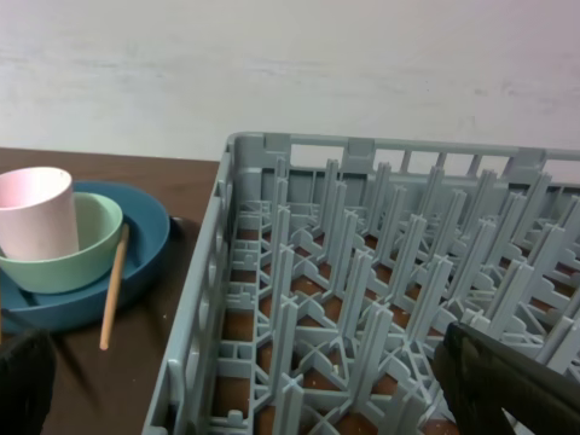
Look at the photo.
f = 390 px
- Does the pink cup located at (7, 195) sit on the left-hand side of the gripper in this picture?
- Yes.
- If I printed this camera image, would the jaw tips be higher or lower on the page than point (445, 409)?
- Higher.
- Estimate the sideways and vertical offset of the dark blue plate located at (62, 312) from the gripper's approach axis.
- 129 mm left, 109 mm down.
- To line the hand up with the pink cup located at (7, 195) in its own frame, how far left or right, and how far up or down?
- 201 mm left, 52 mm down.
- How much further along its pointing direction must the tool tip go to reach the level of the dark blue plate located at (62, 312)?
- 154 mm.
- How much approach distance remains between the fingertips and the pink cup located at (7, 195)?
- 240 mm.
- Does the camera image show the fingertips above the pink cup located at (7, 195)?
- No.
